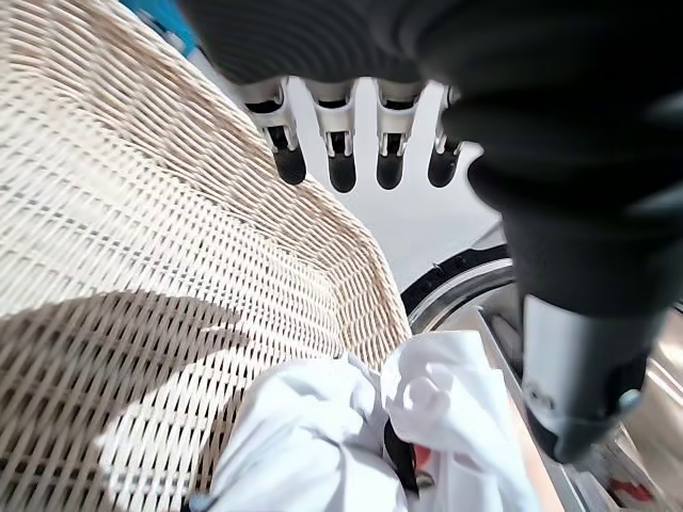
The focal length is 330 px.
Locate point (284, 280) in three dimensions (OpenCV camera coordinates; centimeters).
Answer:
(-5.8, 0.4, 29.8)

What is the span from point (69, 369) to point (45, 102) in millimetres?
163

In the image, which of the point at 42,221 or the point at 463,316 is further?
the point at 463,316

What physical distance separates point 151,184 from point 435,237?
0.343 m

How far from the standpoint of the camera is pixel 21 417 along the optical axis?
12.5cm

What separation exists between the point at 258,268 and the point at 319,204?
0.085 metres

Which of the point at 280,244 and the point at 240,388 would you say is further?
the point at 280,244

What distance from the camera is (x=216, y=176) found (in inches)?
10.44

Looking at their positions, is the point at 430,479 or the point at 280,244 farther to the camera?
the point at 280,244

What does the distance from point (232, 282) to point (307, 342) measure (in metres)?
0.079

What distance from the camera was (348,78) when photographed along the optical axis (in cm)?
7.2

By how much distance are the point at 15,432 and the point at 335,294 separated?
10.08 inches

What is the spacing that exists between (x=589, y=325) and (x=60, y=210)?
0.758ft

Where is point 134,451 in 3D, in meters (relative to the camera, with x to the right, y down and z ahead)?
(-0.095, 0.078, 0.148)

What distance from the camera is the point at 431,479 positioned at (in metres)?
0.146

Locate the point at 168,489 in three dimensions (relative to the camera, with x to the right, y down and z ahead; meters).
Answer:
(-0.081, 0.096, 0.150)

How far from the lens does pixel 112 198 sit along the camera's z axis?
204 mm

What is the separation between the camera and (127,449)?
0.146 m

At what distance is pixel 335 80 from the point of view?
7.3cm

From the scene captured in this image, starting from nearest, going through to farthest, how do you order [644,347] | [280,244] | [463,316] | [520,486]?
1. [644,347]
2. [520,486]
3. [280,244]
4. [463,316]

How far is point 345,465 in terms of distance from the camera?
0.148 m

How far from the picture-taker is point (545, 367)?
0.240 ft

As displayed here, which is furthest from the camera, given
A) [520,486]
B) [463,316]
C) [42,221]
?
[463,316]
